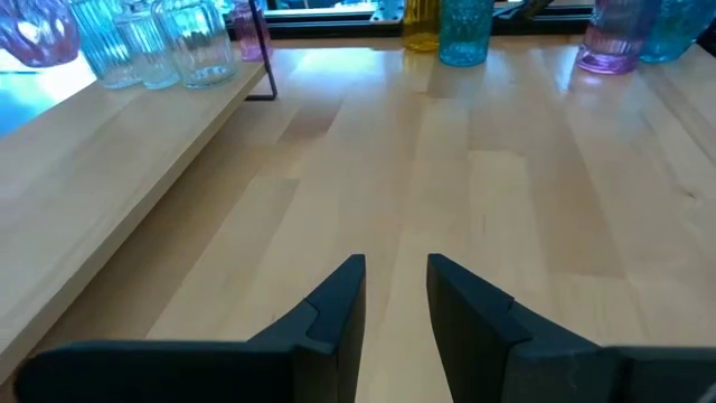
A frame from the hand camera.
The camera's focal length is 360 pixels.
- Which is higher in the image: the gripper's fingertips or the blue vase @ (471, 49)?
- the blue vase @ (471, 49)
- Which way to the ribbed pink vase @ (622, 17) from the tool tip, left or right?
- right
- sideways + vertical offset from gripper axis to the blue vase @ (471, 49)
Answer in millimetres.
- 126 millimetres to the right and 84 millimetres up
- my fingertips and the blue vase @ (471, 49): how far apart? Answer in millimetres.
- 421 millimetres
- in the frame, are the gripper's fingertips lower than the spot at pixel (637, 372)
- no
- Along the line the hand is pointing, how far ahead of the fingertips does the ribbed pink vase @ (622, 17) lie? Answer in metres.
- 0.328 metres
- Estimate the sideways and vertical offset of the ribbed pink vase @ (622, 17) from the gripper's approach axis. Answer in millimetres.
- 265 millimetres to the right and 113 millimetres up
